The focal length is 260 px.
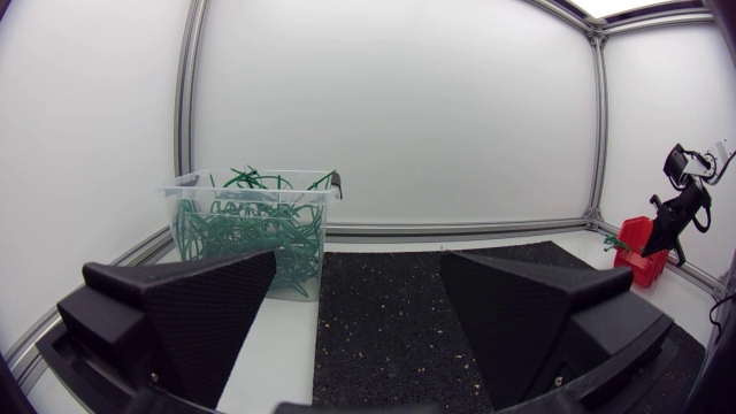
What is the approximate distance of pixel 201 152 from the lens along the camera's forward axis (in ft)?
1.897

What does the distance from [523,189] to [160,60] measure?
1017mm

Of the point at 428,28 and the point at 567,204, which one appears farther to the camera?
the point at 567,204

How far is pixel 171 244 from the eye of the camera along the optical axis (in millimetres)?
475

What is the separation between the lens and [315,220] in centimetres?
32.7

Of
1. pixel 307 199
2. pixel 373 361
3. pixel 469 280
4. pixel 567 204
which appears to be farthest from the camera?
pixel 567 204

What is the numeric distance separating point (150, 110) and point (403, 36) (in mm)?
613

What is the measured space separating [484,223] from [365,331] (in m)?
0.511

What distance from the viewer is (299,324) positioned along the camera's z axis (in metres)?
0.305

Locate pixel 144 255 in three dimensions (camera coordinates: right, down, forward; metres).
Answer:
(-0.406, 0.130, 0.362)

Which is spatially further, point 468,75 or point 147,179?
point 468,75

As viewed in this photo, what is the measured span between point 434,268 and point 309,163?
362mm

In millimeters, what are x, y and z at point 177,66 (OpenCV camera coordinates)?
(-444, -300, 481)

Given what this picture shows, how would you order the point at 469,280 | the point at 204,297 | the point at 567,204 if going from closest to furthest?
the point at 204,297
the point at 469,280
the point at 567,204

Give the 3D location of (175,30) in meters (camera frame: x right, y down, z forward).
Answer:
(-0.437, -0.378, 0.427)

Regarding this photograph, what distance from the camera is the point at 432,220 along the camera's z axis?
2.173 ft

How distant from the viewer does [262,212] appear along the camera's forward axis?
31.6 centimetres

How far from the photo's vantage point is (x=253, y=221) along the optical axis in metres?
0.320

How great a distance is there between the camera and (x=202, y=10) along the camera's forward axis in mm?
466

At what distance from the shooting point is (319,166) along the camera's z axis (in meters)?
0.611

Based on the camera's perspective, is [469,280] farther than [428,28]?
No

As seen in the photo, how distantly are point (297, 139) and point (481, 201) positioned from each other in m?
0.511

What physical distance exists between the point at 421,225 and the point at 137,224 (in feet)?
2.162
